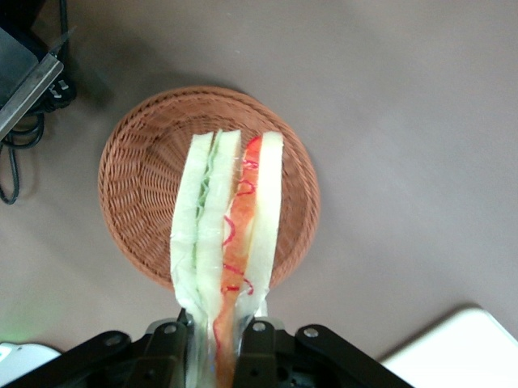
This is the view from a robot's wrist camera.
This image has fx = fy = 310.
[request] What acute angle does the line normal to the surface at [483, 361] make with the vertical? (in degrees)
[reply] 2
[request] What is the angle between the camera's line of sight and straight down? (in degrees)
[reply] 18
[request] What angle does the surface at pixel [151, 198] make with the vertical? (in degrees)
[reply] 87
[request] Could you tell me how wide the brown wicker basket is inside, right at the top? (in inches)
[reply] 10.5
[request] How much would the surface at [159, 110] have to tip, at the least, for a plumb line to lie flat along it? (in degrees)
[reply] 29
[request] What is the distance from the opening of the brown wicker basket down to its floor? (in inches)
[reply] 1.7
